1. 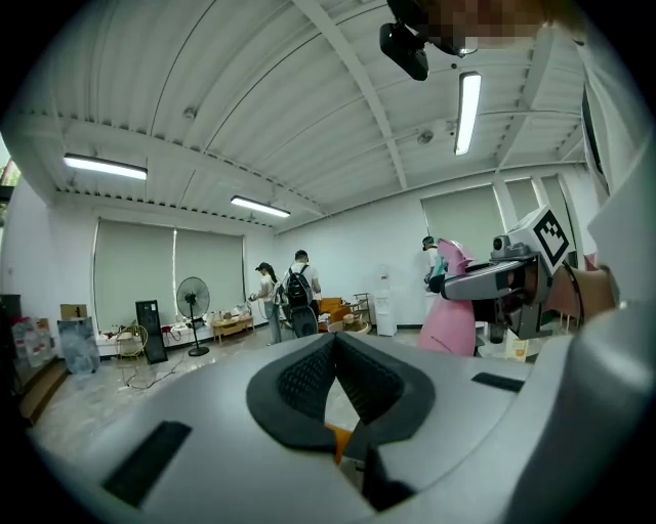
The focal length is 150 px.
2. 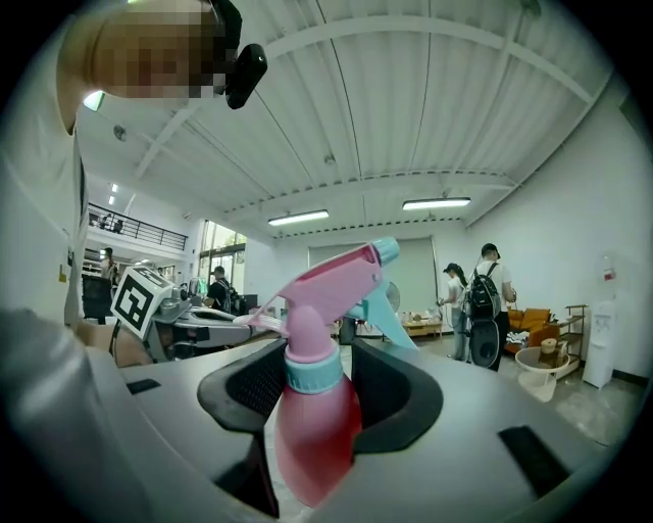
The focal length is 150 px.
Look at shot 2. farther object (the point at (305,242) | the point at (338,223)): the point at (305,242)
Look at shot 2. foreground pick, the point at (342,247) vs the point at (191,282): the point at (342,247)
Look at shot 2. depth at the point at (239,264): 5.32 meters
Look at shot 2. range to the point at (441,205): 2.04 meters
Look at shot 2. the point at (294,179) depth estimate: 2.12 meters
